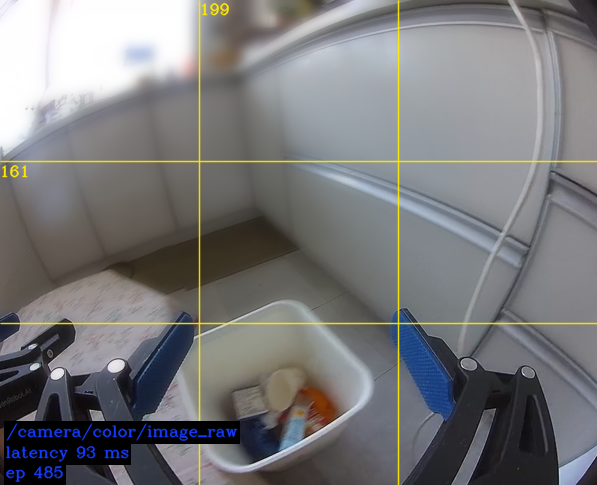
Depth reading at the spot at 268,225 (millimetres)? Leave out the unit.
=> 1206
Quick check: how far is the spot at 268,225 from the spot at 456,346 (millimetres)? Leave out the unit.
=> 985
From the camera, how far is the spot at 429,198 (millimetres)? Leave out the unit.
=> 367
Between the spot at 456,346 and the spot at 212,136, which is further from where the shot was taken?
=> spot at 212,136
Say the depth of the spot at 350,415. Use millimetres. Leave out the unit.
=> 227
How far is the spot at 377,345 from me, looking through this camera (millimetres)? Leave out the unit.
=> 592
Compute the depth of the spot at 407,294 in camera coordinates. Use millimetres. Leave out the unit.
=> 481
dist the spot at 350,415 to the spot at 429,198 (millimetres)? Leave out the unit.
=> 345
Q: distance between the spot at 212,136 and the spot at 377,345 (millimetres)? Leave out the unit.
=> 1019
